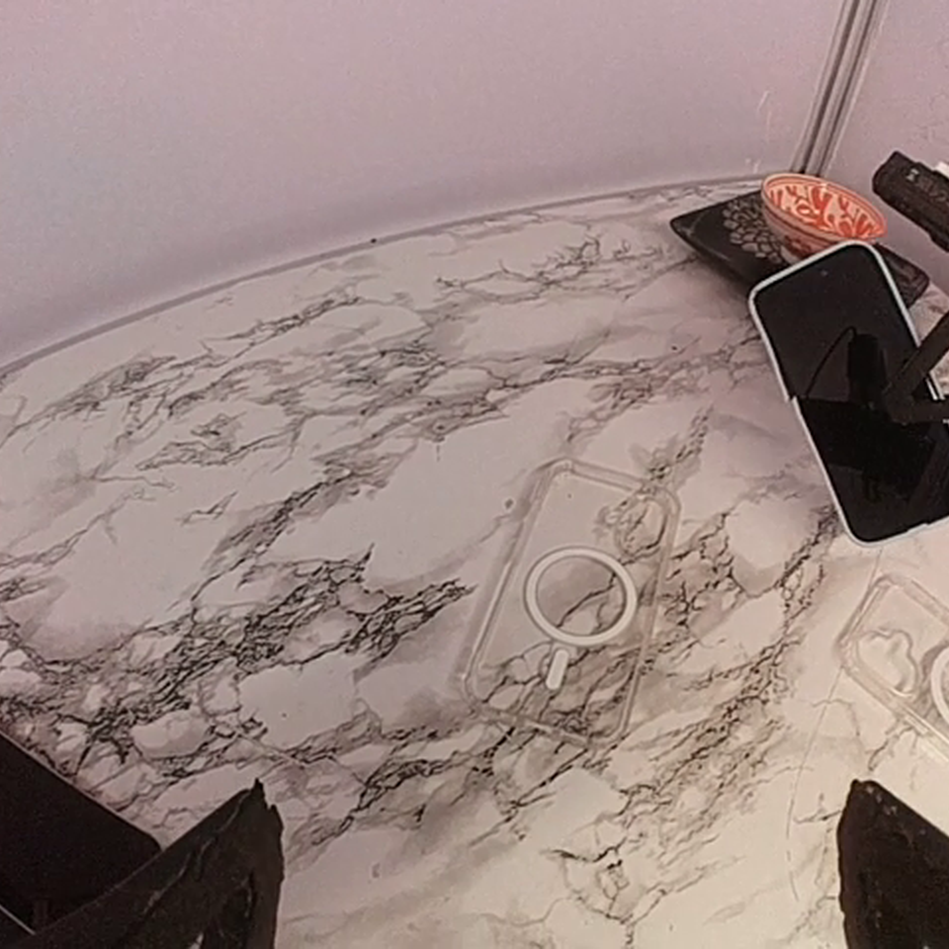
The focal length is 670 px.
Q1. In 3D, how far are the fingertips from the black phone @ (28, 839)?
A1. Around 277 mm to the black phone @ (28, 839).

